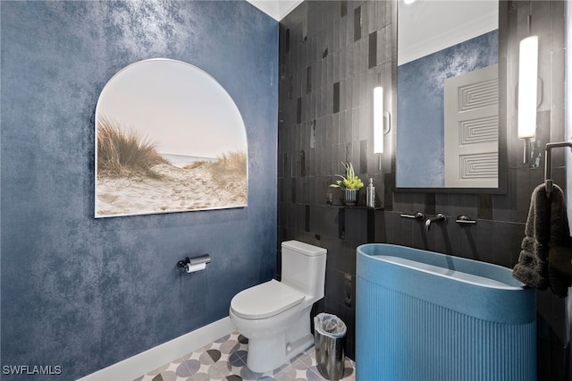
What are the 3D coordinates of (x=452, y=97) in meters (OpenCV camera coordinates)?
(0.86, -0.48, 1.26)

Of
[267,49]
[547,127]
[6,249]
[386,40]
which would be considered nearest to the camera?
[547,127]

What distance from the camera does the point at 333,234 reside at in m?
1.80

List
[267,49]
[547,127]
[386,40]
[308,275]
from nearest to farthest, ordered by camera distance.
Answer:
[547,127]
[386,40]
[308,275]
[267,49]

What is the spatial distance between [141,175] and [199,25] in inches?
46.4

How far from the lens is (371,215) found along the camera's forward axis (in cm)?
158

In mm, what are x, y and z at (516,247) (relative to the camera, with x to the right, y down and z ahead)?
(1003, 247, 1059)

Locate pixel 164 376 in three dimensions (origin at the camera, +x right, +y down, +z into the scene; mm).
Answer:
(-773, 1184, 1551)

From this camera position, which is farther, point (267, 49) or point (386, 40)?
point (267, 49)

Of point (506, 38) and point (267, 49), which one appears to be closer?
point (506, 38)

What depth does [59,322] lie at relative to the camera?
1.30m

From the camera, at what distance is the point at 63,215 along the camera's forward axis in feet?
4.28

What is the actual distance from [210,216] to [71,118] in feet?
3.29

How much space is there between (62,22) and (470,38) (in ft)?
6.90

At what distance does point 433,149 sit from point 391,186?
0.30 m

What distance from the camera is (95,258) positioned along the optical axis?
1.41 metres

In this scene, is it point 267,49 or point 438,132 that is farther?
point 267,49

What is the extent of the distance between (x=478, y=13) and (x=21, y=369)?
2857 millimetres

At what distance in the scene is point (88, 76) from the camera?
4.47 feet

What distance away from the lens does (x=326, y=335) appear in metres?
1.53

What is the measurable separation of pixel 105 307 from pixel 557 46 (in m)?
2.52

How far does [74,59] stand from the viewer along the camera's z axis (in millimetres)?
1321

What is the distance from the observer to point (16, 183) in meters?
1.19
